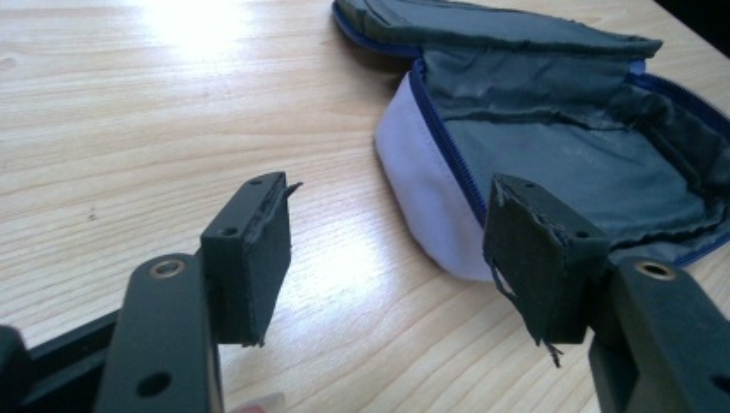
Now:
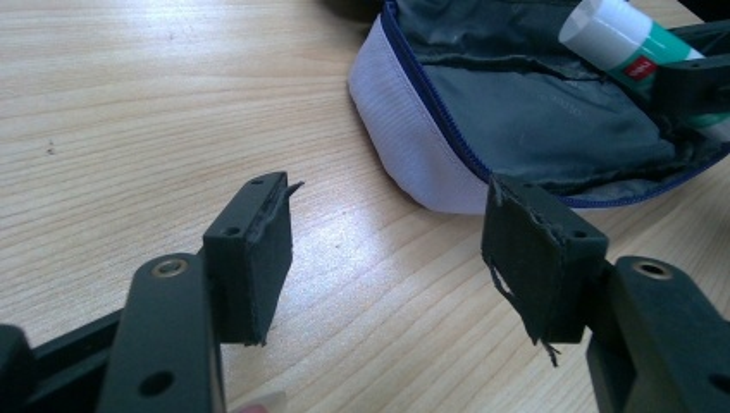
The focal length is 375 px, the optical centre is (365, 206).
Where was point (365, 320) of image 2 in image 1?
[391, 394]
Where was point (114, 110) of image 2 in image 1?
[151, 173]
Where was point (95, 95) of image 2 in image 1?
[134, 157]
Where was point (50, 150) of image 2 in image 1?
[92, 216]
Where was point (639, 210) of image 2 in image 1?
hidden
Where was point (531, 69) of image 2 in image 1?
[555, 120]
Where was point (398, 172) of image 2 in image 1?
[424, 237]
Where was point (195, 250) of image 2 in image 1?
hidden
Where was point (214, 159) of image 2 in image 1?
hidden
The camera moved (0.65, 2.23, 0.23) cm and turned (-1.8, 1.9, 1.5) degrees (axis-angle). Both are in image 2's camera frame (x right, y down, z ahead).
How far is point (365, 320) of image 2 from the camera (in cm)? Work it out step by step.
Same point in image 1: (391, 394)
Lens distortion: small
With the camera's turn undone = (391, 394) rotated by (1.8, -1.9, -1.5) degrees = (383, 379)
Parallax in y = 379 - 320 = 59 px
Pixels from centre = 379 - 206 = 173 px
Depth = (focal length × move down - pixels from centre × move ahead) / parallax = (375 × 2.23 - 173 × 0.23) / 59 = (836.25 - 39.79) / 59 = 796.46 / 59 = 13.5 cm
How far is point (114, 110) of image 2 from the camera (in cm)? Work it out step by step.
Same point in image 1: (151, 173)
Lens distortion: small
With the camera's turn undone = (151, 173) rotated by (1.8, -1.9, -1.5) degrees = (133, 166)
Parallax in y = 166 - 110 = 56 px
Pixels from centre = 166 - 206 = -40 px
Depth = (focal length × move down - pixels from centre × move ahead) / parallax = (375 × 2.23 - (-40) × 0.23) / 56 = (836.25 - (-9.2)) / 56 = 845.45 / 56 = 15.1 cm
